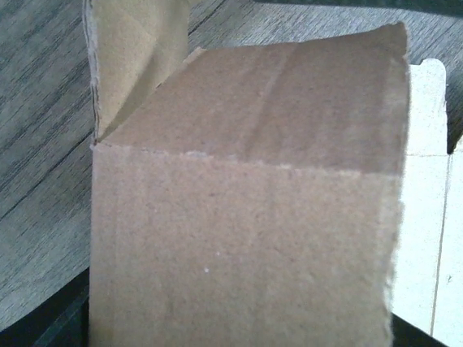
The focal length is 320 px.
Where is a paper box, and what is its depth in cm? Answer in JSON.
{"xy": [247, 209], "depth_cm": 4.6}
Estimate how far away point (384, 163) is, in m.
0.04
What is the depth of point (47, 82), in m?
0.14
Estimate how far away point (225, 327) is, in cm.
5.1
